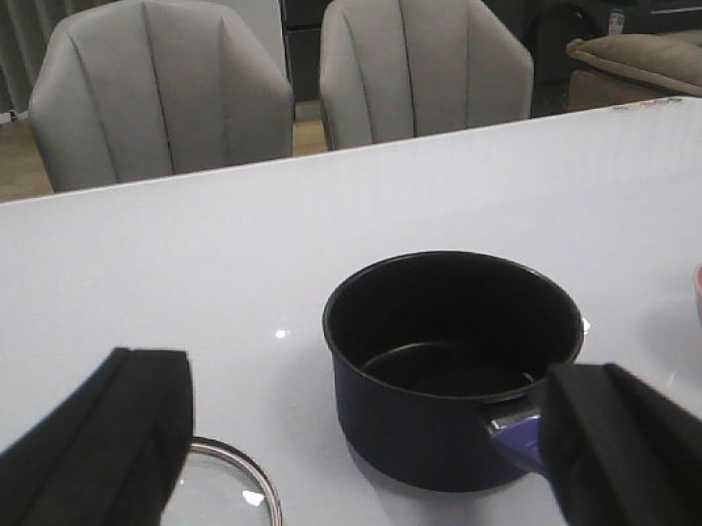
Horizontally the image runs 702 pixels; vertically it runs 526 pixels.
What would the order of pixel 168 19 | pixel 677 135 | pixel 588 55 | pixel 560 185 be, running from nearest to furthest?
pixel 560 185
pixel 677 135
pixel 168 19
pixel 588 55

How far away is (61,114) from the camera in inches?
44.29

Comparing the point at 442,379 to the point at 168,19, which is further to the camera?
the point at 168,19

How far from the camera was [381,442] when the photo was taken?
0.409 meters

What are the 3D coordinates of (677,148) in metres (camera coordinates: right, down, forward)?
(0.451, -0.158, 0.886)

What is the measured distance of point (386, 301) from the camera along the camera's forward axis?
19.79 inches

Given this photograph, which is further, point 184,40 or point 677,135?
point 184,40

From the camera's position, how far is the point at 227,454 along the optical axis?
17.49 inches

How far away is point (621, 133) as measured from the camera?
0.950 meters

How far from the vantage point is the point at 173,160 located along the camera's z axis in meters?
1.302

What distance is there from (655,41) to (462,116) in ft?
2.067

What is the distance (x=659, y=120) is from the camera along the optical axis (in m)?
0.991

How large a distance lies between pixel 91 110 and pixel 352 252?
2.390 feet

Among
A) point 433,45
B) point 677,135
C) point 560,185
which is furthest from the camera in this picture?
point 433,45

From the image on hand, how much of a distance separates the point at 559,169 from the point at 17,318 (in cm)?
65.4

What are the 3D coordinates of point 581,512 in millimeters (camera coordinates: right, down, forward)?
(33, 36, 94)

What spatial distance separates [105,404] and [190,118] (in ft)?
4.086

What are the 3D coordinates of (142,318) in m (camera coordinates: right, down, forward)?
(-0.191, 0.050, 0.603)

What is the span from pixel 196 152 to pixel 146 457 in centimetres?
126.1

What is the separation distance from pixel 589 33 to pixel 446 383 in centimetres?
178.1

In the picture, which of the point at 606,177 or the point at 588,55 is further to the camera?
the point at 588,55

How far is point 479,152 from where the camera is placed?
2.993 feet

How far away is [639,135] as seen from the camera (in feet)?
3.070
